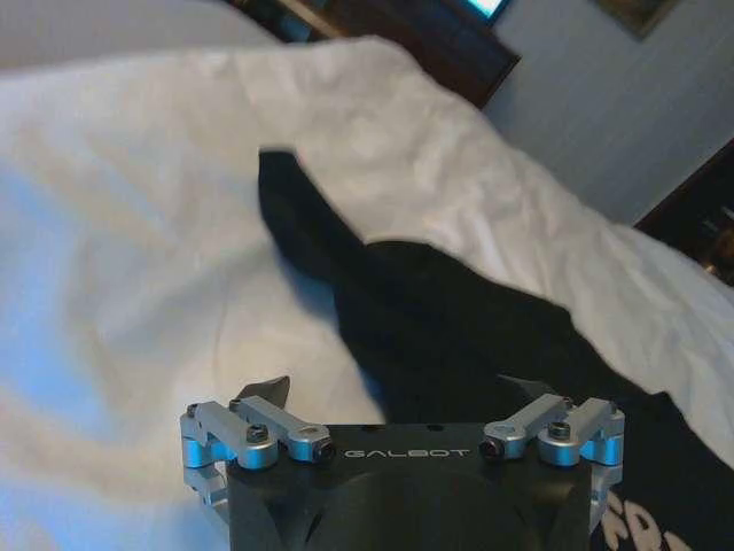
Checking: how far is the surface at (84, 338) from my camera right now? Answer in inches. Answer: 7.2 in
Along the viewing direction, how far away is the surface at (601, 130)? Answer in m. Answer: 3.248 m
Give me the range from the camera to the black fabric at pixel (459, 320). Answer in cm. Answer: 35.4 cm
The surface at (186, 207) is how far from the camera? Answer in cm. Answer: 25.1 cm
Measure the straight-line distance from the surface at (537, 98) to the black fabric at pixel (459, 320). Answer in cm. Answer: 335.7 cm
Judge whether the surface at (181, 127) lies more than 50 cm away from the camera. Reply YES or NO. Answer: NO
